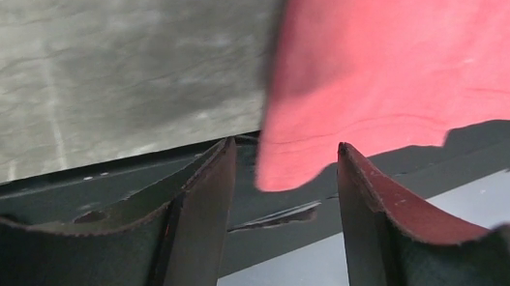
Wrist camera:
how far do I still have to push forward to be even with the cloth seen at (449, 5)
In metres, please.
=> 0.088 m.
gripper to the cloth: go left or go right?
=> Right.
